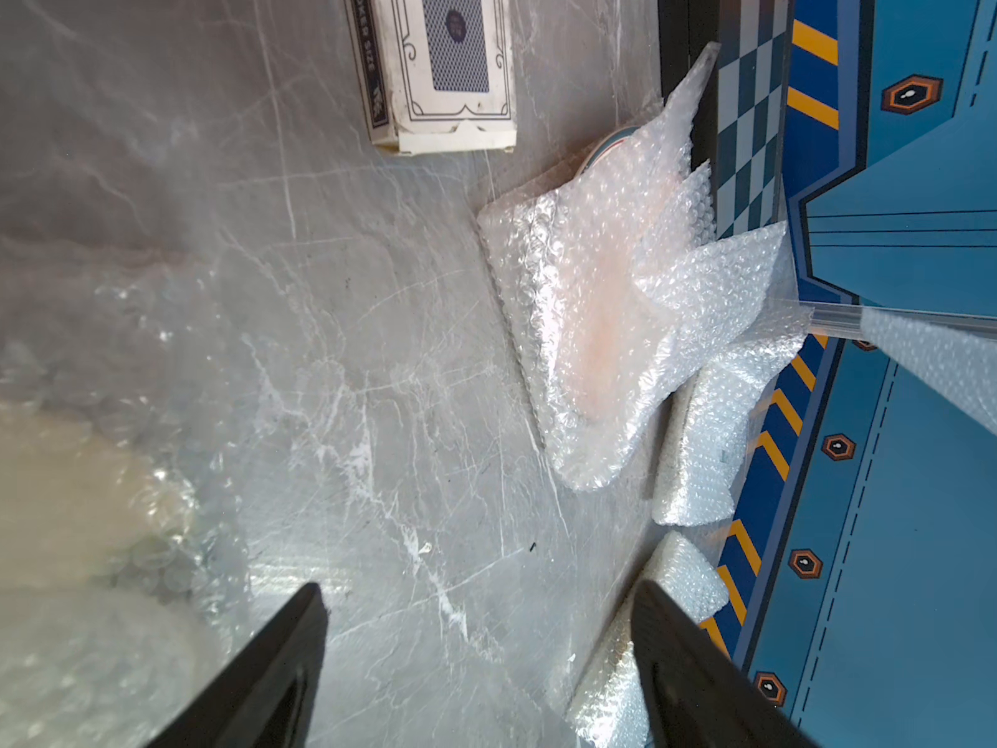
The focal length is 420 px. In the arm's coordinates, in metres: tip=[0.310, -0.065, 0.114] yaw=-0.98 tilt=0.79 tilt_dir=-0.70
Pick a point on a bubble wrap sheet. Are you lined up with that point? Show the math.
Bubble wrap sheet: at (584, 278)
Spot straight below the gripper: (304, 454)
Error right in the picture ~ 0.131 m
Error up in the picture ~ 0.058 m
Picture right, in the arm's axes = (cos(yaw), sin(yaw)) = (cos(-0.98), sin(-0.98)) = (0.557, -0.830)
Picture up, in the arm's axes = (-sin(yaw), cos(yaw)) = (0.830, 0.557)
Move = error right * picture right + error up * picture up = 0.131 * (0.557, -0.830) + 0.058 * (0.830, 0.557) = (0.121, -0.076) m
New position = tip + move = (0.310, -0.065) + (0.121, -0.076) = (0.431, -0.141) m
Distance to move = sqrt(0.121**2 + (-0.076)**2) = 0.143 m
Lined up (within 0.02 m)? 0.143 >= 0.02, so no
